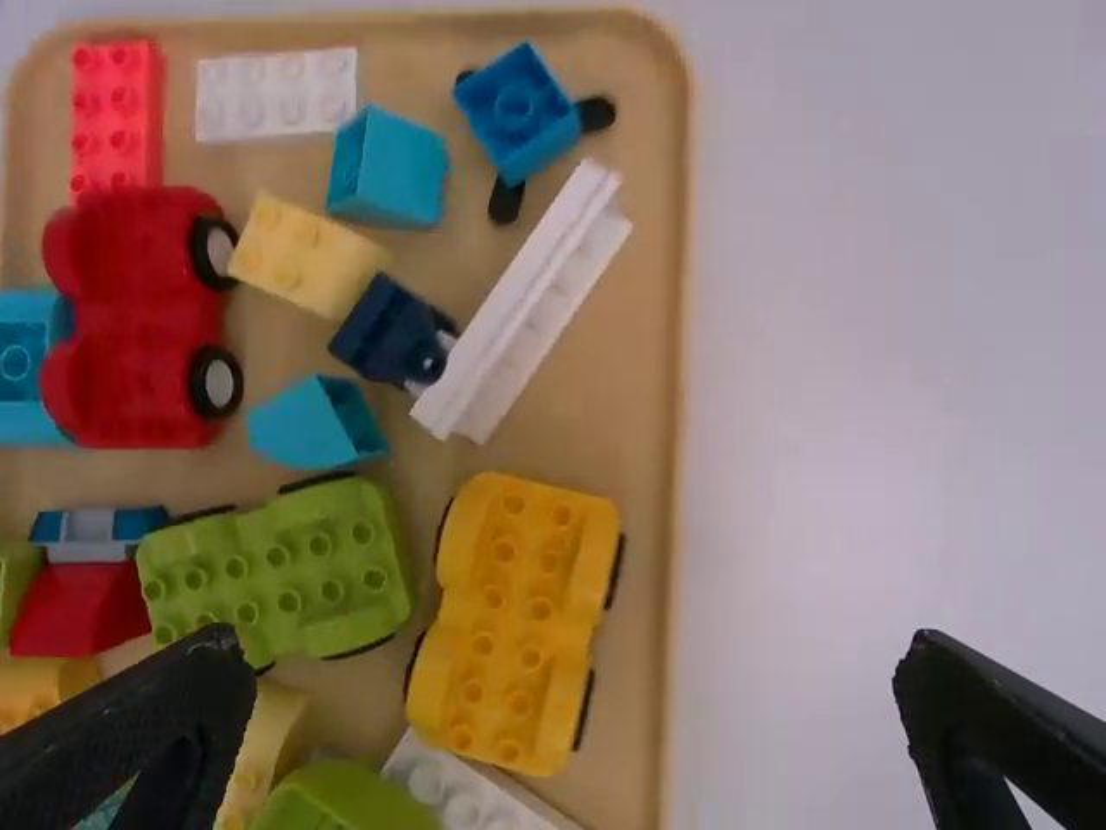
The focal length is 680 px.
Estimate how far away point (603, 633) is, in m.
0.242
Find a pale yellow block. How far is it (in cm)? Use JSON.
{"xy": [308, 258], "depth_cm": 23.6}
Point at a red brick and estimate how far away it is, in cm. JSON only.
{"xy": [114, 113], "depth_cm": 25.9}
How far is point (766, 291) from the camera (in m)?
0.241
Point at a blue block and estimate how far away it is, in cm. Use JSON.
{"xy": [521, 108], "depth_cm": 22.6}
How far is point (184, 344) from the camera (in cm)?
23.8
